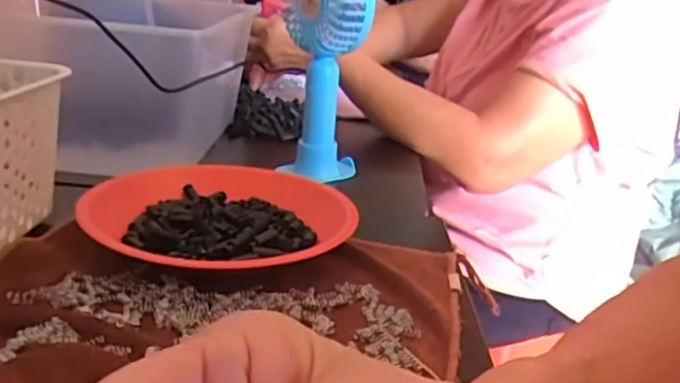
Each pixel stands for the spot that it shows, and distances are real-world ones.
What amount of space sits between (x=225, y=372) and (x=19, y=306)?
0.894ft

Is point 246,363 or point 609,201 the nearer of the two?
point 246,363

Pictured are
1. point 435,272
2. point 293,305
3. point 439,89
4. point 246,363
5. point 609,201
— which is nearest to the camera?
point 246,363

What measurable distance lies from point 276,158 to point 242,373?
630mm

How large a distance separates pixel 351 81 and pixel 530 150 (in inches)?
9.17

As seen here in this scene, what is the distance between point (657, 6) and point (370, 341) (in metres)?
0.688

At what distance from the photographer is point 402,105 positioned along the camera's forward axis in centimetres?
79.4

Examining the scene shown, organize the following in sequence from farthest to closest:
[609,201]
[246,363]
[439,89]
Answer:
[439,89] → [609,201] → [246,363]

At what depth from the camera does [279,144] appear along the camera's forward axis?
0.783 metres

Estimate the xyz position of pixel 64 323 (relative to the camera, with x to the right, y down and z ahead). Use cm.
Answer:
(-14.9, 7.1, 35.8)

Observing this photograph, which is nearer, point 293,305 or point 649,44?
point 293,305

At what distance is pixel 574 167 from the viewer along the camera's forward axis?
86.5 cm

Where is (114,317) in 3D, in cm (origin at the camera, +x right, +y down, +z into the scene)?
(-12.8, 7.1, 37.5)

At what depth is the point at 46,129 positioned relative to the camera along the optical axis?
489 millimetres

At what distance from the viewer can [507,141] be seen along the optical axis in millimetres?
768

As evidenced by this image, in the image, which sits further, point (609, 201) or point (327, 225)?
point (609, 201)

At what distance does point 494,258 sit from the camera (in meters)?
0.926

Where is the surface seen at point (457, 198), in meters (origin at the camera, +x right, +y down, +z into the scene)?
(0.169, 0.009, 0.945)

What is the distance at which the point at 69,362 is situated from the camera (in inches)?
12.45

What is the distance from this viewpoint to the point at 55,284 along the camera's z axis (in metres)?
0.405

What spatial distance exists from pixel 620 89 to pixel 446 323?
56.0 centimetres

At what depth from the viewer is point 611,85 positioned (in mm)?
820

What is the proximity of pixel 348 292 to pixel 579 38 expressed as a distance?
1.659 ft
